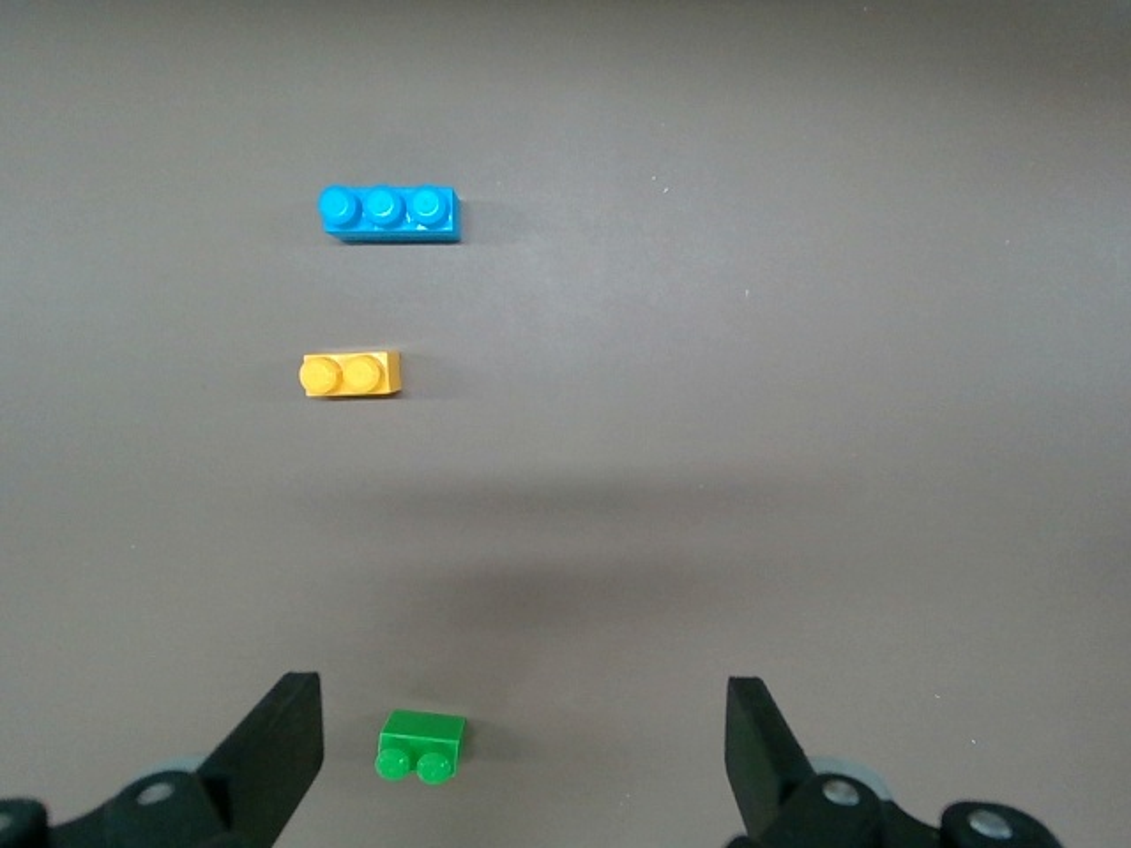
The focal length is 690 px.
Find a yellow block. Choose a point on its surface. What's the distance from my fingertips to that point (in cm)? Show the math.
Where the fingertips would meet: at (528, 690), depth ≈ 16.4 cm
Yellow block: at (363, 371), depth ≈ 49.6 cm
Forward = object depth - fingertip depth = 49.6 - 16.4 = 33.2 cm
Right of the fingertips ≈ -14.0 cm
Down from the fingertips ≈ -10.6 cm
Straight-line distance = √(forward² + right² + down²) = √(33.2² + (-14.0)² + (-10.6)²) = 37.6 cm
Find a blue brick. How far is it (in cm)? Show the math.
Pixel: (379, 212)
Edge pixels: (320, 213), (458, 213)
Size in pixels = 458 - 320 = 138 px
True size ≈ 9.6 cm
Depth = focal length · true size / size in pixels = 690 · 9.6 / 138 = 48.0 cm
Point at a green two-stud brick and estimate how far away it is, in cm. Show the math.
Pixel: (417, 742)
Edge pixels: (379, 743), (458, 751)
Size in pixels = √((458 - 379)² + (751 - 743)²) = 79 px
True size ≈ 6.2 cm
Depth = focal length · true size / size in pixels = 690 · 6.2 / 79 = 54.2 cm
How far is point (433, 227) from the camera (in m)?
0.496
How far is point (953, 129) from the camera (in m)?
0.529
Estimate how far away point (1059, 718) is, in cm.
58.3
